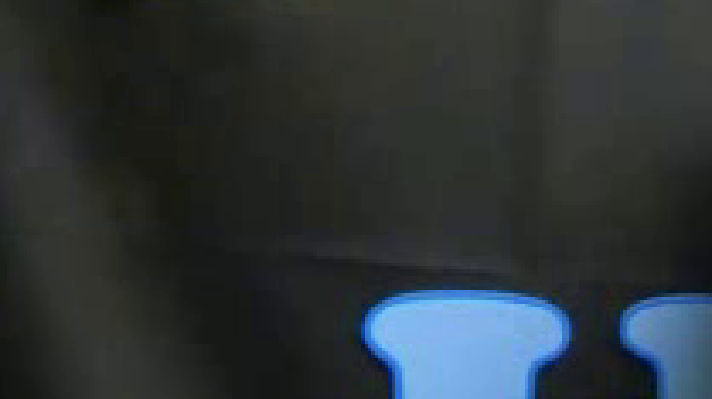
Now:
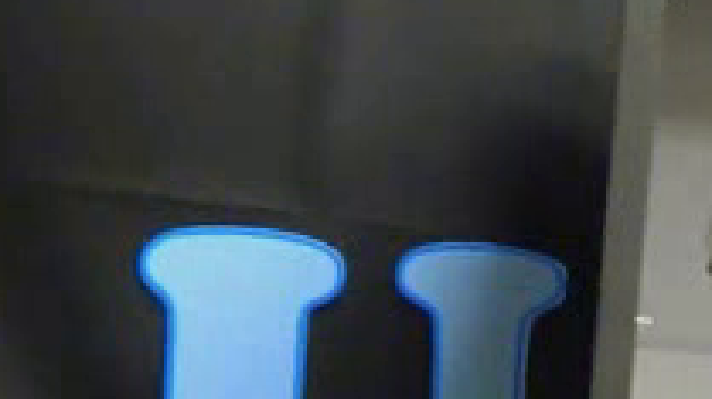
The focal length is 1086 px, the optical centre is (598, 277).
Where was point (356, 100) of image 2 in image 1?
[568, 161]
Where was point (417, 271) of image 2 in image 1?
[639, 325]
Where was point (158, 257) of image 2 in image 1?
[381, 323]
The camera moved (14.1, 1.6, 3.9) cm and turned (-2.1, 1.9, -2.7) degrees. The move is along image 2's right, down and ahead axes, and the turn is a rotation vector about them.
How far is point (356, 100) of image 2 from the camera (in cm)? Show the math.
Match in image 1: (568, 161)
Lens distortion: too large to triangulate
Depth ≈ 81.3 cm
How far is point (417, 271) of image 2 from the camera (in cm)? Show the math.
Match in image 1: (639, 325)
Lens distortion: small
Without the rotation = (639, 325) rotated by (2.1, -1.9, 2.7) degrees = (602, 286)
Shift in x = 602 - 417 = 185 px
Pixels from centre = 602 - 598 = 4 px
Depth = (focal length * move right - pixels from centre * move ahead) / shift = (1086 * 14.1 - 4 * 3.9) / 185 = (15312.6 - 15.6) / 185 = 15297 / 185 = 82.7 cm
